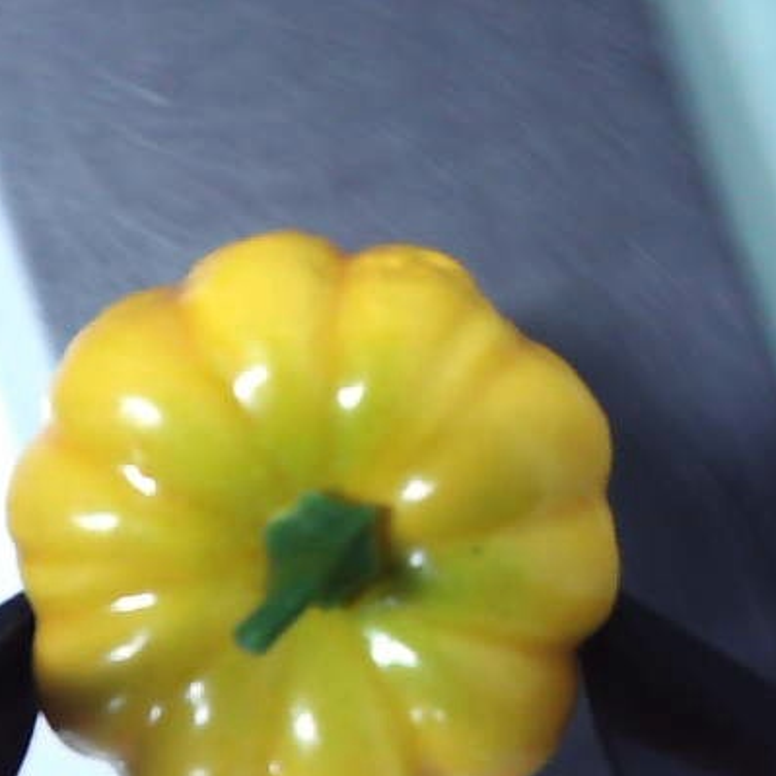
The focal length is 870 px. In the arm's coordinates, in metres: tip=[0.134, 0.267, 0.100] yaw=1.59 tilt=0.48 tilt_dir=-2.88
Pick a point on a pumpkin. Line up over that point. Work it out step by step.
Pumpkin: pixel (319, 539)
Where the gripper would land: (320, 610)
Gap right in the image ≈ 0.003 m
Gap up in the image ≈ 0.012 m
Image right, in the arm's axes = (cos(yaw), sin(yaw)) = (cos(1.59), sin(1.59)) = (-0.019, 1.000)
Image up, in the arm's axes = (-sin(yaw), cos(yaw)) = (-1.000, -0.019)
Move = gap right × image right + gap up × image up = 0.003 × (-0.019, 1.000) + 0.012 × (-1.000, -0.019) = (-0.012, 0.003) m
New position = tip + move = (0.134, 0.267) + (-0.012, 0.003) = (0.122, 0.270) m
Distance to move = √((-0.012)² + 0.003²) = 0.012 m
Lined up already (within 0.02 m)? 0.012 < 0.02, so yes
